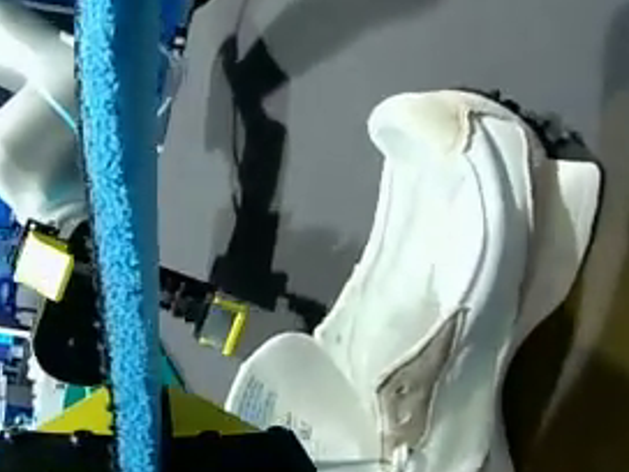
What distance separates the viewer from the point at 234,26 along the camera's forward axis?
27.78 inches

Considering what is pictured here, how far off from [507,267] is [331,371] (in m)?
0.09

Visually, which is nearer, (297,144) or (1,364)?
(297,144)

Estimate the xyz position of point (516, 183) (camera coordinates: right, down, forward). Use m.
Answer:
(0.089, -0.020, 0.199)

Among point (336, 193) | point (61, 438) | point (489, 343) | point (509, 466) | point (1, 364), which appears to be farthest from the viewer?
point (1, 364)

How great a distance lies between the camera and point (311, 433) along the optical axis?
20.9 centimetres

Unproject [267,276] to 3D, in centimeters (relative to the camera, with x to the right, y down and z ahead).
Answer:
(-4.9, 4.2, 51.3)

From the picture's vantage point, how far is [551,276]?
236 millimetres

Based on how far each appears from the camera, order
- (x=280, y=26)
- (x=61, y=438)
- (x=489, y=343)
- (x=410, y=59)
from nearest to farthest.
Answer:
(x=61, y=438) < (x=489, y=343) < (x=410, y=59) < (x=280, y=26)

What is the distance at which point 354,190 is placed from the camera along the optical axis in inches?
16.16

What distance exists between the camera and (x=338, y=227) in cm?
42.3

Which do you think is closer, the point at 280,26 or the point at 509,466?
the point at 509,466

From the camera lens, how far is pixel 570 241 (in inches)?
9.08

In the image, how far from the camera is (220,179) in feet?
2.18

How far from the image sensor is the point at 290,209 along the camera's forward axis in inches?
19.56

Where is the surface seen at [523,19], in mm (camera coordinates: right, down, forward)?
(144, -130, 274)

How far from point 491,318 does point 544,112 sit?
0.452 feet

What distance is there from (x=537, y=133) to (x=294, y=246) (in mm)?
271

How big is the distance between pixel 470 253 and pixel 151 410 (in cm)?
15.3

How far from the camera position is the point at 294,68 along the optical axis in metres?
0.53

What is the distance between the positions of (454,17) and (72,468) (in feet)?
1.17

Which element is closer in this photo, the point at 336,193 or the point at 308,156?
the point at 336,193

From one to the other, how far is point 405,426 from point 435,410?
14 mm
